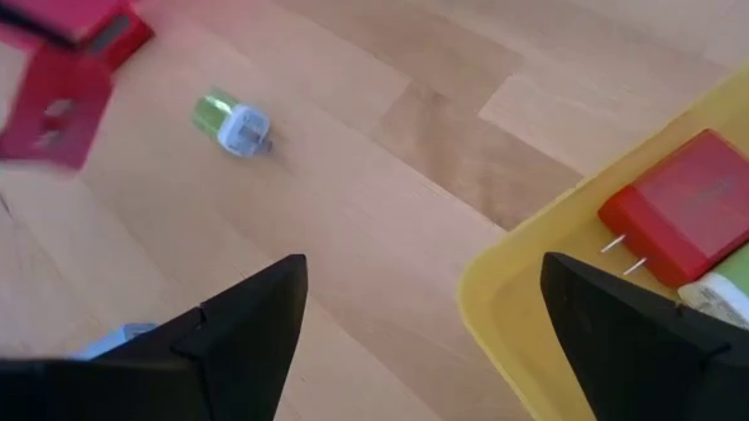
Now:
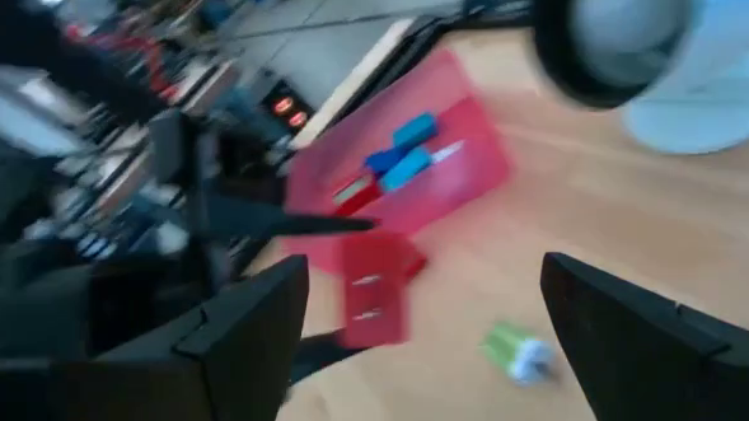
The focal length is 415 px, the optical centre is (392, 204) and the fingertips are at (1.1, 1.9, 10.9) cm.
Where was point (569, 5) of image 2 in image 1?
out of view
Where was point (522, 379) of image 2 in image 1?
[232, 147]
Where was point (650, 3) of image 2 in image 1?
out of view
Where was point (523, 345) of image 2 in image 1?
[233, 110]
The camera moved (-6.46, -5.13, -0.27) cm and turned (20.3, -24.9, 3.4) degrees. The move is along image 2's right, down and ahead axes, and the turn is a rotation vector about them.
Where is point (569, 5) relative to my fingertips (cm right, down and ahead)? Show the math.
Same point in image 1: out of view, so can't triangulate
Estimated depth ≈ 28.0 cm
Right of the camera ≈ 12.0 cm
Down from the camera ≈ -13.6 cm
Offset = (right, down, depth) − fingertips = (12.0, -13.6, 28.0) − (1.1, 1.9, 10.9) = (10.9, -15.5, 17.1) cm
Would closing now pinch that exact spot? no
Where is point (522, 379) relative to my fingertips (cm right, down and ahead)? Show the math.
Same point in image 1: (232, 147)
Lens distortion: small
With the camera's turn undone = (232, 147) rotated by (-20.3, 24.9, -3.4) degrees = (422, 301)
Disparity in x = 422 − 522 = -100 px
Pixels from centre = 422 − 392 = 30 px
Depth = (focal length × move right − pixels from centre × move ahead) ÷ disparity = (415 × (-6.46) − 30 × (-0.27)) ÷ (-100) = (-2680.9 − (-8.1)) ÷ (-100) = -2672.8 ÷ (-100) = 26.7 cm
Right of the camera = (x − centre x) × depth ÷ focal length = (522 − 392) × 26.7 ÷ 415 = 8.4 cm
Down from the camera = (y − centre y) × depth ÷ focal length = (379 − 204) × 26.7 ÷ 415 = 11.3 cm
Offset = (right, down, depth) − fingertips = (8.4, 11.3, 26.7) − (1.1, 1.9, 10.9) = (7.3, 9.4, 15.8) cm
Would closing now pinch that exact spot? no
